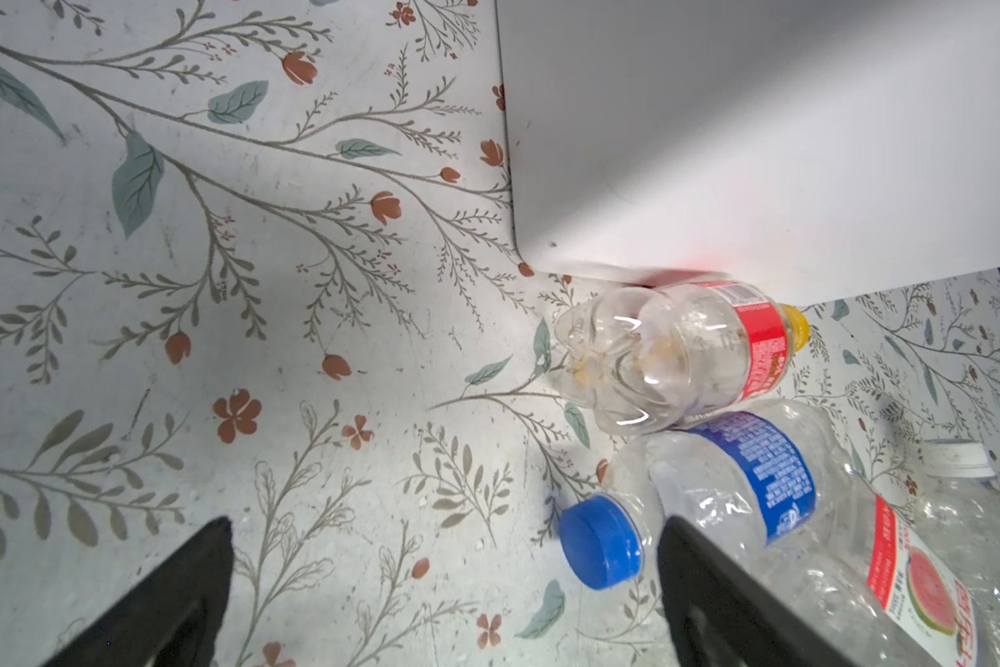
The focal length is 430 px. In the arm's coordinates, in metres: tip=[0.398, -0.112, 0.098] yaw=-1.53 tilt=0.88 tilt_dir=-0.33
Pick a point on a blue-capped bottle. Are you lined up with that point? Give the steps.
Blue-capped bottle: at (759, 472)
Spot straight below the gripper: (353, 511)
Error right in the picture ≈ 0.166 m
Error up in the picture ≈ 0.011 m
Picture right, in the arm's axes = (cos(yaw), sin(yaw)) = (cos(-1.53), sin(-1.53)) = (0.041, -0.999)
Picture up, in the arm's axes = (-sin(yaw), cos(yaw)) = (0.999, 0.041)
Move = error right · picture right + error up · picture up = 0.166 · (0.041, -0.999) + 0.011 · (0.999, 0.041) = (0.018, -0.165) m
Target = tip + move = (0.398, -0.112) + (0.018, -0.165) = (0.416, -0.277) m
Distance to move = √(0.018² + (-0.165)²) = 0.166 m
Lined up (within 0.02 m)? 0.166 ≥ 0.02, so no
